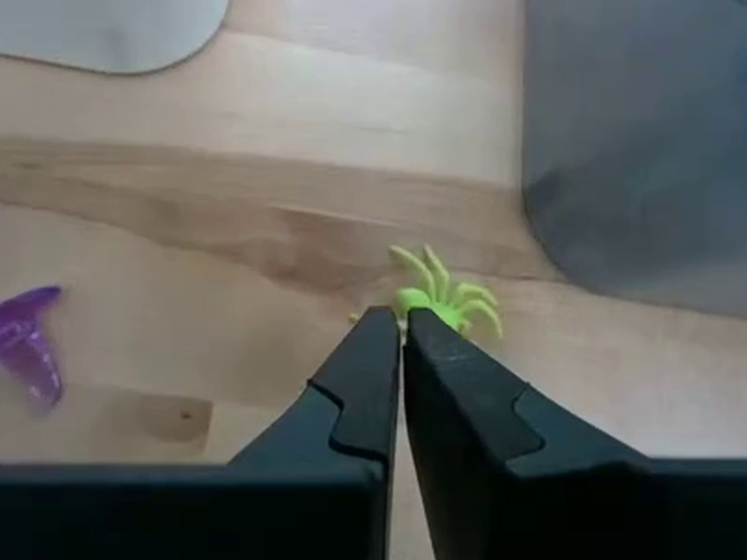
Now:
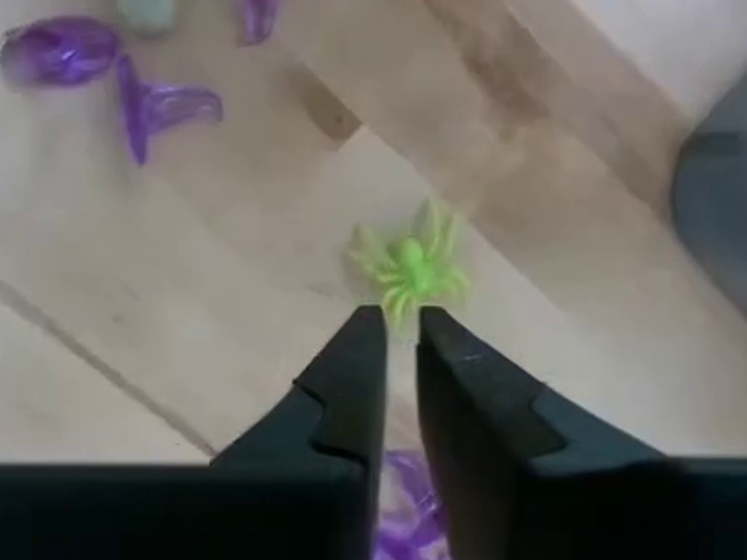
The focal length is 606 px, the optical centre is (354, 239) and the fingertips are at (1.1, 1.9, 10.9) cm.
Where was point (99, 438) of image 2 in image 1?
out of view
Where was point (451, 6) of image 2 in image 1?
[223, 239]
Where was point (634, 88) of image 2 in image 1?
[444, 193]
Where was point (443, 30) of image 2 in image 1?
[232, 262]
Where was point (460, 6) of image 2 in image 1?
[231, 233]
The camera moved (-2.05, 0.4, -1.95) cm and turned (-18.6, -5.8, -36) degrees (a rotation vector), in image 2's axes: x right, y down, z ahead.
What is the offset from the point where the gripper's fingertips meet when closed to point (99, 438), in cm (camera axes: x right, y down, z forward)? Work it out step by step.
In image 1: out of view, so can't triangulate
Depth by eye ≈ 14.7 cm
Right of the camera = (x - centre x) × depth / focal length = (99 - 354) × 14.7 / 606 = -6.2 cm
Down from the camera = (y - centre y) × depth / focal length = (438 - 239) × 14.7 / 606 = 4.8 cm
From the fingertips = (right, down, depth) - fingertips = (-6.2, 4.8, 14.7) - (1.1, 1.9, 10.9) = (-7.3, 2.9, 3.8) cm
Is that point where the fingertips would close? no
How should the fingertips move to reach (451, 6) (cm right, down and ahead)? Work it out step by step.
In image 1: (223, 239)
Lens distortion: small
With the camera's turn undone = (223, 239) rotated by (18.6, 5.8, 36) degrees = (364, -15)
Disparity in x = 364 - 451 = -87 px
Pixels from centre = 364 - 354 = 10 px
Depth = (focal length × move right - pixels from centre × move ahead) / disparity = (606 × (-2.05) - 10 × (-1.95)) / (-87) = (-1242.3 - (-19.5)) / (-87) = -1222.8 / (-87) = 14.1 cm
Right of the camera = (x - centre x) × depth / focal length = (451 - 354) × 14.1 / 606 = 2.3 cm
Down from the camera = (y - centre y) × depth / focal length = (6 - 239) × 14.1 / 606 = -5.4 cm
From the fingertips = (right, down, depth) - fingertips = (2.3, -5.4, 14.1) - (1.1, 1.9, 10.9) = (1.2, -7.3, 3.2) cm
Is that point where the fingertips would close? no
